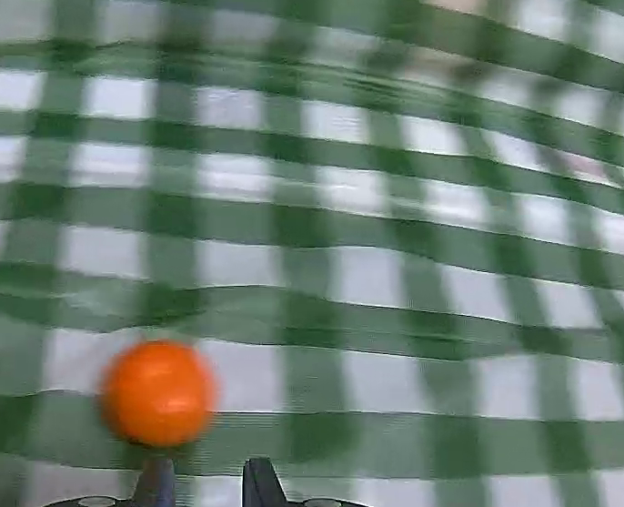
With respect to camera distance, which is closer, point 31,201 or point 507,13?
point 31,201

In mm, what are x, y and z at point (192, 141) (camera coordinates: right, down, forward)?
(-62, -59, 349)

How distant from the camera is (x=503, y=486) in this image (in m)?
0.270

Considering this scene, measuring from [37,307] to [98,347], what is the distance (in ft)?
0.097

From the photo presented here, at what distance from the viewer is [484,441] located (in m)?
0.281

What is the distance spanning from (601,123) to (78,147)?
14.34 inches

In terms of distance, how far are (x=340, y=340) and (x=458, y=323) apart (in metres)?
0.066

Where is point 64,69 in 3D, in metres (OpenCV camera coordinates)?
(-0.138, -0.107, 0.358)

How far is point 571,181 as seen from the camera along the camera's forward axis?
42.5 centimetres

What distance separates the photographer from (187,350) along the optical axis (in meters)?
0.238

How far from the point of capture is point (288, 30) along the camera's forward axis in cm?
37.8

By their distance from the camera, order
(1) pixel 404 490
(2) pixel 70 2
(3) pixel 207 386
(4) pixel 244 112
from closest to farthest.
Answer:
(3) pixel 207 386 < (1) pixel 404 490 < (2) pixel 70 2 < (4) pixel 244 112

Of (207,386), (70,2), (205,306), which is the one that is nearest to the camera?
(207,386)

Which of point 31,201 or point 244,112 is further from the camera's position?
point 244,112

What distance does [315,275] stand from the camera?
311 mm

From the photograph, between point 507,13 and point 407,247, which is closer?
point 407,247

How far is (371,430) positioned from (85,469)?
114 mm

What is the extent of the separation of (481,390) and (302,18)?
0.226 m

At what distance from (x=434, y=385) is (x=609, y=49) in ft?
0.929

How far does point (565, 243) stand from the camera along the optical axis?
38.7 centimetres

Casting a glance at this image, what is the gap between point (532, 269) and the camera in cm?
36.4

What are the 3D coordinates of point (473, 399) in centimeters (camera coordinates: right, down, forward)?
(7.3, 6.3, 29.2)

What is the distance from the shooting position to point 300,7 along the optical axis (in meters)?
0.372
